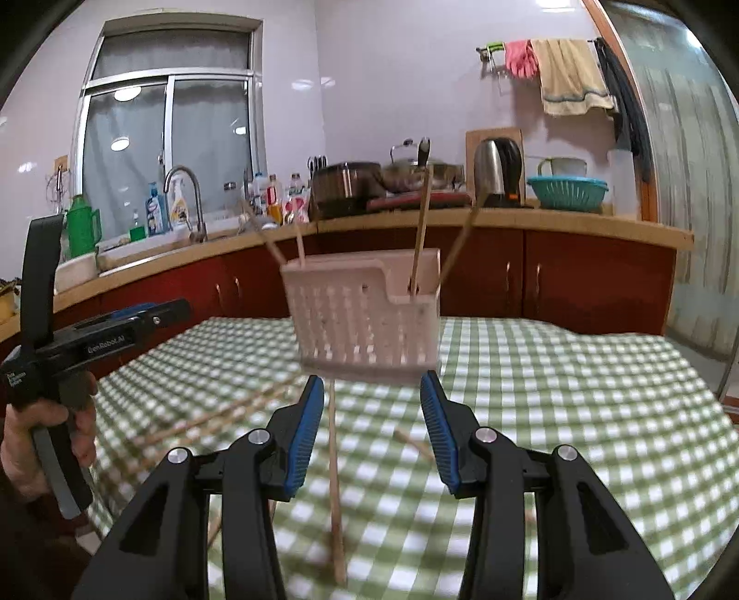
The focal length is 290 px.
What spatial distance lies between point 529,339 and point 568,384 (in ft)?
0.41

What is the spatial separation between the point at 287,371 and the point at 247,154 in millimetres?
1572

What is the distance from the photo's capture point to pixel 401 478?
19.9 cm

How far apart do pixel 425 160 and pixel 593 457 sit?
818mm

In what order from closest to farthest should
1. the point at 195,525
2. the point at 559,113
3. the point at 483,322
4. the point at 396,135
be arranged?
1. the point at 195,525
2. the point at 483,322
3. the point at 559,113
4. the point at 396,135

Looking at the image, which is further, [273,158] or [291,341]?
[273,158]

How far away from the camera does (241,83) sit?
122.8 centimetres

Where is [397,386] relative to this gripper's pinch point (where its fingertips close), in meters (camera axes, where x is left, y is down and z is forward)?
(-0.030, 0.051, 0.197)

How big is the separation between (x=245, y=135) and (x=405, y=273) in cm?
165.7

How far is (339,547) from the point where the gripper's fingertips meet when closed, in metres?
0.12

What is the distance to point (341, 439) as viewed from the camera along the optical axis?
249 millimetres

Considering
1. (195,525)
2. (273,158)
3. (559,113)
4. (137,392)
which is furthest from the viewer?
(273,158)

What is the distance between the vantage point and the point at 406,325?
0.30 meters

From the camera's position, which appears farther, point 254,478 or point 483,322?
point 483,322

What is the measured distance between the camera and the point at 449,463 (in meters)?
0.07

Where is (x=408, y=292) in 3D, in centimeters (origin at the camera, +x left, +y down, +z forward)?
(-4.5, -2.3, 33.9)

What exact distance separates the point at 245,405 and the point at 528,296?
597 millimetres

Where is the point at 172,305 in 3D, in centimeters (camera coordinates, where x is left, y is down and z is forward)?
(15.3, -0.5, 17.9)

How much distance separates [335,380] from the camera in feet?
1.15

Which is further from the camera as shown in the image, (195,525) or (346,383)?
(346,383)

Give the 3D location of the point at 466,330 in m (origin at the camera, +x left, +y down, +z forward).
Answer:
(-0.154, 0.030, 0.444)

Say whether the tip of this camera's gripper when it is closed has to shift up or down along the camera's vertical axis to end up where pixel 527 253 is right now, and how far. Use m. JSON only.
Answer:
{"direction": "up", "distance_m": 0.166}

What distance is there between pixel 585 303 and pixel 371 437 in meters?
0.54

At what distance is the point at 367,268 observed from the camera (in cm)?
28.5

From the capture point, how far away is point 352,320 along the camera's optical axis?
0.32 meters

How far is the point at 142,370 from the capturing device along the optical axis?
1.313 feet

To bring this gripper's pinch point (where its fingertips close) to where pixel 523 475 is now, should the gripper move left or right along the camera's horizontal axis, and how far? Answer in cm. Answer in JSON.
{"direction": "right", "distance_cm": 4.0}
